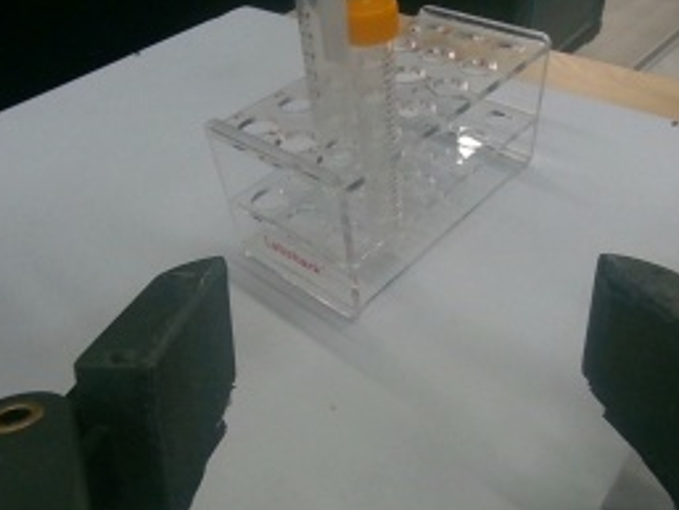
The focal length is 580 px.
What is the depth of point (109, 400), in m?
0.070
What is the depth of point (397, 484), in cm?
20.4
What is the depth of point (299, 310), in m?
0.267
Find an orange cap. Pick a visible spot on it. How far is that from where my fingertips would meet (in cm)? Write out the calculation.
Where the fingertips would meet: at (414, 334), depth ~ 11.2 cm
Orange cap: at (368, 27), depth ~ 19.5 cm
Ahead = object depth - fingertip depth = 19.5 - 11.2 = 8.3 cm
Right of the fingertips ~ -0.9 cm
Down from the fingertips ~ -9.9 cm
Straight-line distance = sqrt(ahead**2 + right**2 + down**2) = sqrt(8.3**2 + (-0.9)**2 + (-9.9)**2) = 13.0 cm
